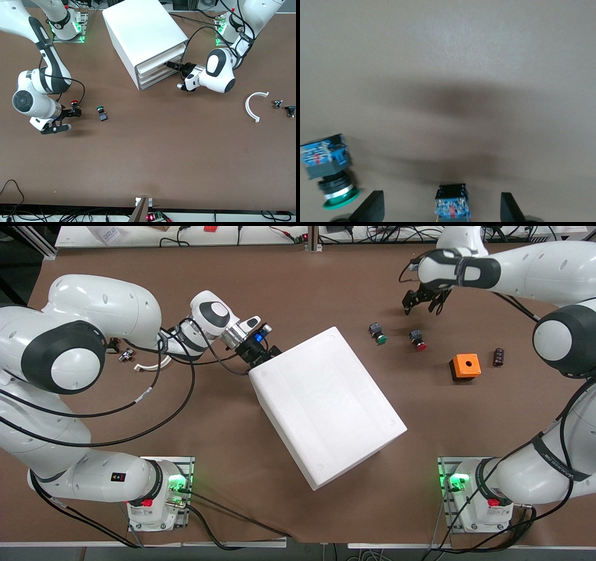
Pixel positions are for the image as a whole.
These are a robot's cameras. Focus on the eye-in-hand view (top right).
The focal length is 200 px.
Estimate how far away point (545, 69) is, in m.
0.197
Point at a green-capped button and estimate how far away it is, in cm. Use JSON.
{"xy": [330, 170], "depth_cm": 21.1}
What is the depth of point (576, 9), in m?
0.181
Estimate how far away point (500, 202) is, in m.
0.240
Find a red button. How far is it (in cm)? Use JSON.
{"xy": [453, 211], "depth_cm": 21.5}
